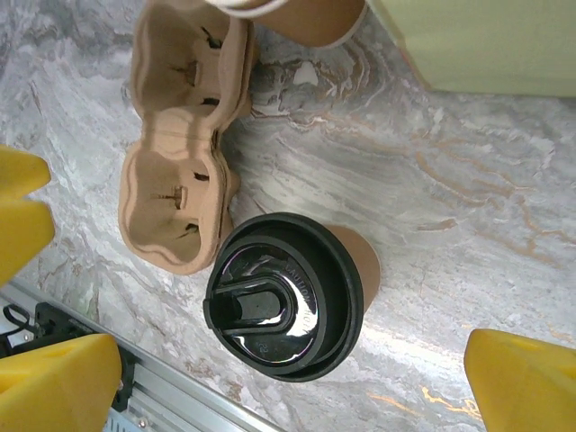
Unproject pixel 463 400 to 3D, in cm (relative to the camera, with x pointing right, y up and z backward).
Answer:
(11.4, -12.0, -22.6)

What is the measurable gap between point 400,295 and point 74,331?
1.305ft

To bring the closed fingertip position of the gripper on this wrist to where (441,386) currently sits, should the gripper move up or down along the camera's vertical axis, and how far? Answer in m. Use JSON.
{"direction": "down", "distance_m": 0.078}

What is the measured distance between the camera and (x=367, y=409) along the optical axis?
25.9 cm

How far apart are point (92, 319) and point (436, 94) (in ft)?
1.459

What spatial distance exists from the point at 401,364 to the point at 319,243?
0.439 ft

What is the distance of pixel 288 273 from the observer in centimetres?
16.6

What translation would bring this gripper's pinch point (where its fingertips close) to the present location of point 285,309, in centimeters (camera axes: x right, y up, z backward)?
(-0.3, -0.9, -7.4)

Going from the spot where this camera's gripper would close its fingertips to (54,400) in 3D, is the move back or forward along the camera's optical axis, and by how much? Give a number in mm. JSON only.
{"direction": "back", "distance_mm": 24}

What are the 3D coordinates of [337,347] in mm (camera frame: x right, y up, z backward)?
(23, -63, -167)

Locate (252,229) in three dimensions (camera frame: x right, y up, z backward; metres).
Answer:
(-0.020, -0.007, -0.193)

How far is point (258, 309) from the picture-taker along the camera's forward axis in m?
0.175

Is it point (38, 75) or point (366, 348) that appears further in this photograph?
point (38, 75)

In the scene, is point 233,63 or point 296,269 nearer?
point 296,269

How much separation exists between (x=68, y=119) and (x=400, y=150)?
408 mm

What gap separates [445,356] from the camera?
0.757ft

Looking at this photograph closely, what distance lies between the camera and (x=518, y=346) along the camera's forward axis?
0.258 ft

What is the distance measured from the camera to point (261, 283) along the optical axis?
0.568ft

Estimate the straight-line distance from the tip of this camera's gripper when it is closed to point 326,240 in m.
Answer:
0.082

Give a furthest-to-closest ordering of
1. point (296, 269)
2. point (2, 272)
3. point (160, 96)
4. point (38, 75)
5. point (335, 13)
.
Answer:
point (38, 75) > point (160, 96) > point (335, 13) > point (296, 269) > point (2, 272)

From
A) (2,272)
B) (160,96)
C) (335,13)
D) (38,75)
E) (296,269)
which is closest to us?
(2,272)

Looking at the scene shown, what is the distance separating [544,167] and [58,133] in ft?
1.682

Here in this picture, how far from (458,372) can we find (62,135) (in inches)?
19.58

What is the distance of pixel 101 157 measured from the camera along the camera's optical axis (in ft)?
1.328

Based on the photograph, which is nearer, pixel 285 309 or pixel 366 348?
pixel 285 309

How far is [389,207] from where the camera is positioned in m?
0.245

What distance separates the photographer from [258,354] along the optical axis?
17.8cm
